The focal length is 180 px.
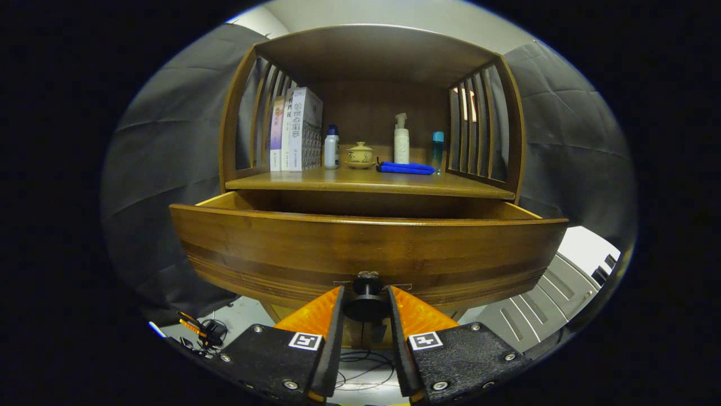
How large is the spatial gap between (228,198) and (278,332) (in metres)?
0.282

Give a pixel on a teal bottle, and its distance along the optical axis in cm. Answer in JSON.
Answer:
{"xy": [437, 145], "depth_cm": 47.5}

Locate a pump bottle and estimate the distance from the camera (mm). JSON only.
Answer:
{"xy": [401, 140], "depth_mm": 480}

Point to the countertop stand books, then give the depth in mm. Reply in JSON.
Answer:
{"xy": [296, 138], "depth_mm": 378}

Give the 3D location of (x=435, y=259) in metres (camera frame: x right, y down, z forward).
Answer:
(0.062, 0.051, 0.153)

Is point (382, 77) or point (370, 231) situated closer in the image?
point (370, 231)

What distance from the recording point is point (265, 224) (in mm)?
148

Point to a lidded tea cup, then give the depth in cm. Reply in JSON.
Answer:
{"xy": [360, 155], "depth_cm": 45.9}

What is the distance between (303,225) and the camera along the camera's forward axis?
14.8 cm

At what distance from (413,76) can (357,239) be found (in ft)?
1.980

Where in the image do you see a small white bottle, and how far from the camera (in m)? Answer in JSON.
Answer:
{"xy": [331, 148], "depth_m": 0.447}

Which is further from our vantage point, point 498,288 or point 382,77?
point 382,77

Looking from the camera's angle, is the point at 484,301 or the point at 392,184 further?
the point at 392,184

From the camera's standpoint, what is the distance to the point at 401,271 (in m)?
0.157

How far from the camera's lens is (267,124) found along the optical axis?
365 mm

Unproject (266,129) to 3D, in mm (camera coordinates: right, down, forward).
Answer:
(-245, -228, 364)

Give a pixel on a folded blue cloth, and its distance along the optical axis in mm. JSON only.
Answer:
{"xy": [406, 167], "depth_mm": 430}

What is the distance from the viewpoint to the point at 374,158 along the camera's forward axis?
57.3 cm

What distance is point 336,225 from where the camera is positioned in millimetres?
147

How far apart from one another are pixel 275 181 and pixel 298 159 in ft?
0.464

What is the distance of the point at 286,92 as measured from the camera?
0.364m

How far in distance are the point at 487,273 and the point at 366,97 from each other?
627mm

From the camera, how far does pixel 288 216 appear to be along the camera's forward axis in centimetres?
14.9
